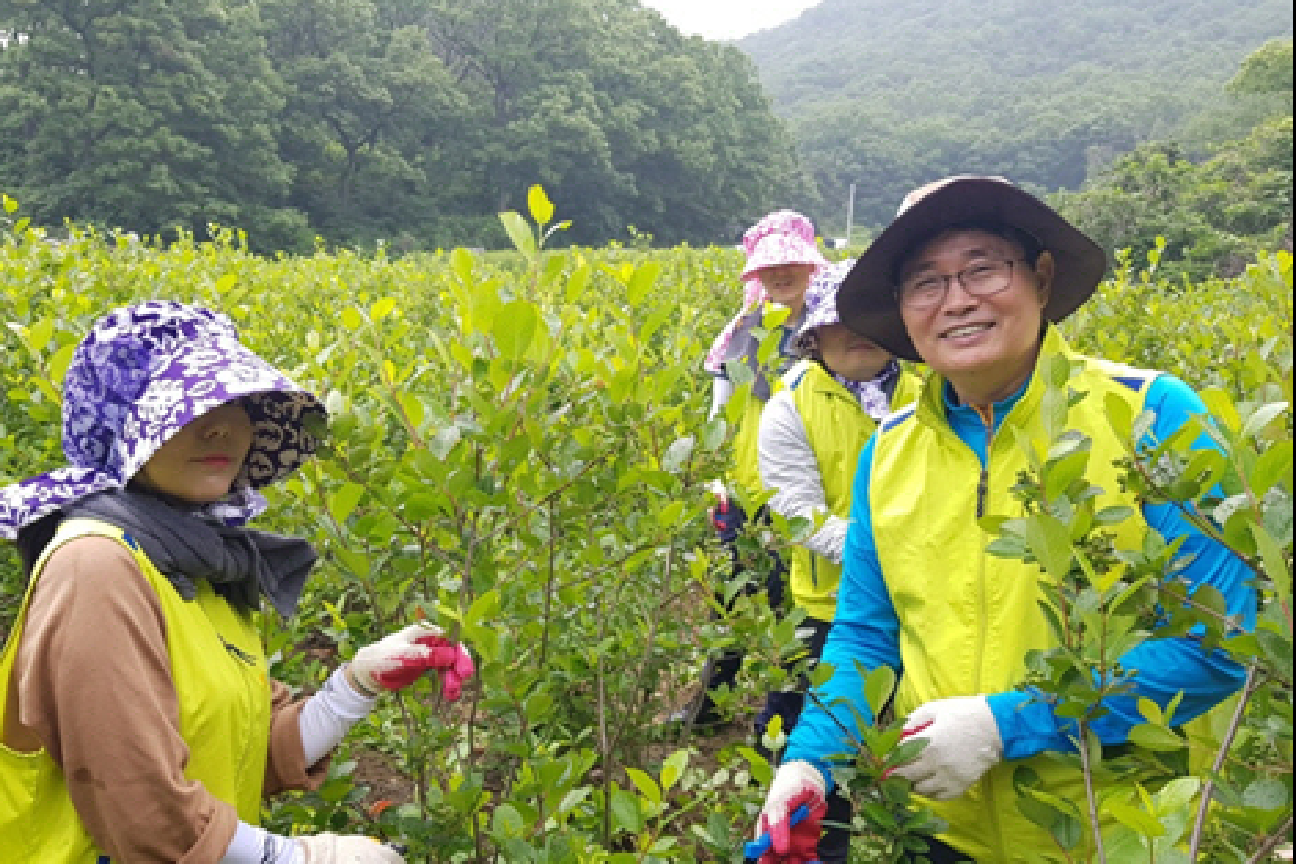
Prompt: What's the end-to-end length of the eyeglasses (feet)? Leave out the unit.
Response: 0.5

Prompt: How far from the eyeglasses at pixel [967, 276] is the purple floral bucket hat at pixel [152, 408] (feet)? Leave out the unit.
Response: 3.1

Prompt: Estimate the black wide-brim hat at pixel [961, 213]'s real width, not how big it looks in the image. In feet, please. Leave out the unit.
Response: 1.0

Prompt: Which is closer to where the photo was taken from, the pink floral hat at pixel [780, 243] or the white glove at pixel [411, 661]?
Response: white glove

